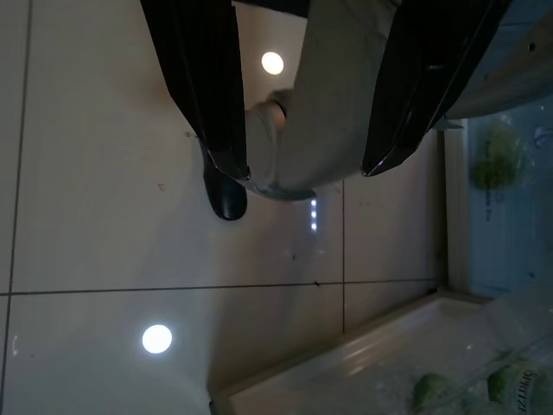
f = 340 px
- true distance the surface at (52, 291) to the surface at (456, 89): 58.7 centimeters
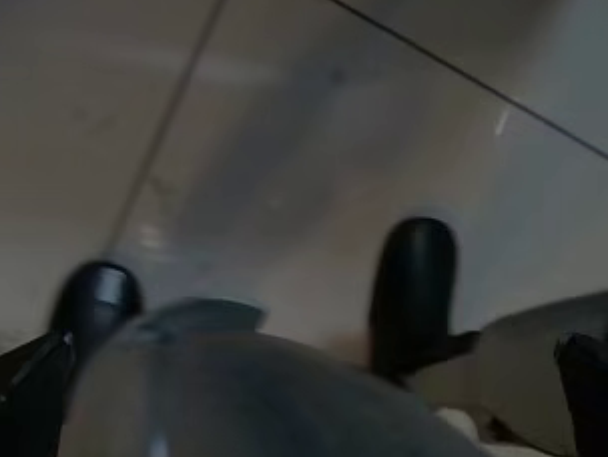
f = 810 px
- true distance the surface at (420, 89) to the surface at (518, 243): 15.7 centimeters
